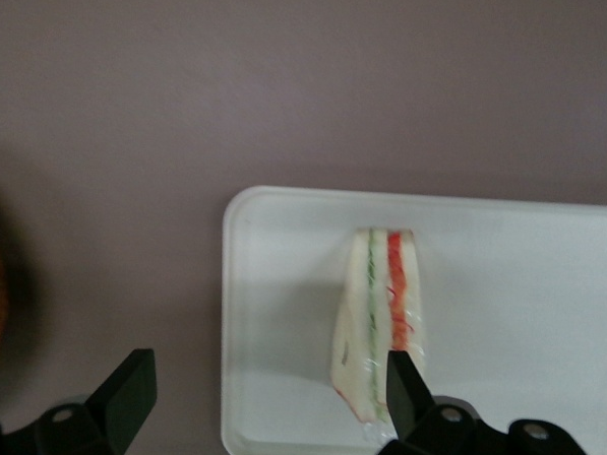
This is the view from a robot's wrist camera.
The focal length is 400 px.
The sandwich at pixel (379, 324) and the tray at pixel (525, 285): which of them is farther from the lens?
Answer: the tray
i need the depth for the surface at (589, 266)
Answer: 0.339 m
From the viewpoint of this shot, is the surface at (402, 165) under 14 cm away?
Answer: no
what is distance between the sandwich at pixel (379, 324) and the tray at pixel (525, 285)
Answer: 0.147 m
